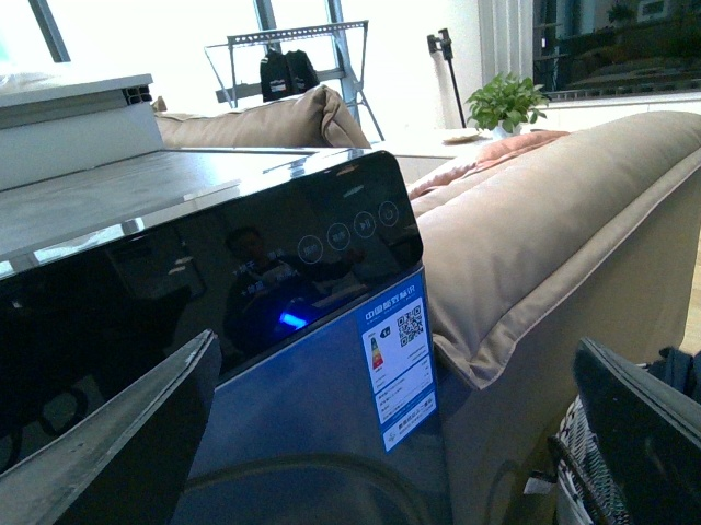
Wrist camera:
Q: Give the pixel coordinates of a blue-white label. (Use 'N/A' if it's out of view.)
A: (399, 372)
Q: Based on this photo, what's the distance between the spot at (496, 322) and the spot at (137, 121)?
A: 640 millimeters
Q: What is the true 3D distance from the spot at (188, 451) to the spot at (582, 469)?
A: 569 millimeters
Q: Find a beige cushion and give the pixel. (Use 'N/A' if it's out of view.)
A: (547, 240)
